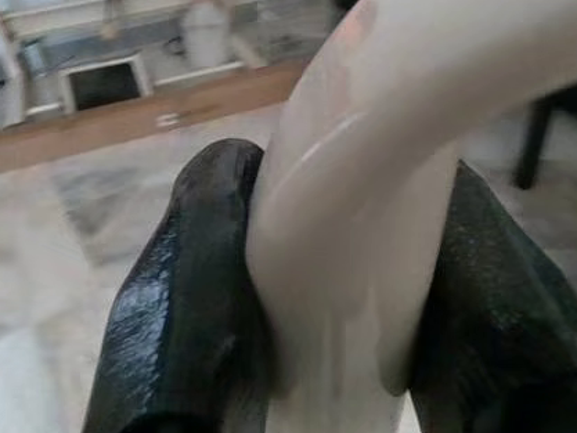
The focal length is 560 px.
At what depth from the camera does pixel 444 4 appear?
6.8 cm

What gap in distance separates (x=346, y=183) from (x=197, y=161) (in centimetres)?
3.3

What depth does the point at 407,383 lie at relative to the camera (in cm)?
7.7

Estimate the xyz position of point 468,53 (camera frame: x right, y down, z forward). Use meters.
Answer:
(0.022, -0.020, 0.067)

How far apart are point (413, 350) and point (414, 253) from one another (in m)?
0.015

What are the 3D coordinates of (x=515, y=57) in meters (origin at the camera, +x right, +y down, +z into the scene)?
(0.027, -0.019, 0.066)

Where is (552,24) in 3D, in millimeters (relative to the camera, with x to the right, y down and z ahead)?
(30, -21, 62)

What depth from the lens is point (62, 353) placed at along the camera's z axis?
101.6 cm

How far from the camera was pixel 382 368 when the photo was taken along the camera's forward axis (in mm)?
72

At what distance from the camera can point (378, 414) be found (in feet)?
0.260

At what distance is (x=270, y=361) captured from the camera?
6.9 centimetres

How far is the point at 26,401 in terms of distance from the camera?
94.7cm

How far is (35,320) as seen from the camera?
107.5cm

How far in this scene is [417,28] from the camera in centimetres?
7.1
